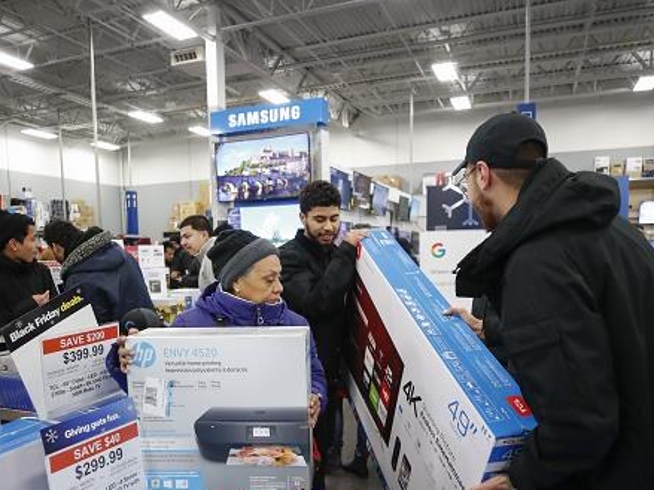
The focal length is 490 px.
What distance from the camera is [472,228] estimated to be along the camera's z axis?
470 cm

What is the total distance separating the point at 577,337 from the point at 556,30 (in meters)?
10.2

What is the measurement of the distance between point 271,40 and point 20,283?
822 cm

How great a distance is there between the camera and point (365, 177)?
7.62 metres

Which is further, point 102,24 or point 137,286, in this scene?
point 102,24

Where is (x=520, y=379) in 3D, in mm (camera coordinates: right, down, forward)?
(431, 300, 1136)

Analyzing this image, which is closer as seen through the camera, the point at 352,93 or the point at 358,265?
the point at 358,265

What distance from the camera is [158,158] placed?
17.6 m

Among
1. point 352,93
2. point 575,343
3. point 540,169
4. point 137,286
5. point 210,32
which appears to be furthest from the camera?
point 352,93

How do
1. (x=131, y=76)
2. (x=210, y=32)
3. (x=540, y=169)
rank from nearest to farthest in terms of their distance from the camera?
(x=540, y=169), (x=210, y=32), (x=131, y=76)

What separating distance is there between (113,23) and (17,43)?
244 cm

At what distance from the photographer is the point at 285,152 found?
482 cm

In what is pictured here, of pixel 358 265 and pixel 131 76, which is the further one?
pixel 131 76

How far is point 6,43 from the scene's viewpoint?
30.3 ft

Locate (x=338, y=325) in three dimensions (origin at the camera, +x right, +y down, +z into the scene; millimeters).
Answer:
(52, 372, 2290)

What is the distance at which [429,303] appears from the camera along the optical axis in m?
1.72

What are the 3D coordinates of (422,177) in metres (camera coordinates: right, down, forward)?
(2.72, -1.93, 14.44)

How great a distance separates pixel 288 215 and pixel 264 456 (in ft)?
13.0

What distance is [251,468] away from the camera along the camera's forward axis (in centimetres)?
110

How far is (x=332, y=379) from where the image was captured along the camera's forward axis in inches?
94.4

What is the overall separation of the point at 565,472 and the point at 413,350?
1.85 ft

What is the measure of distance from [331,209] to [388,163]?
12934 mm

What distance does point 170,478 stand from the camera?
3.52 ft
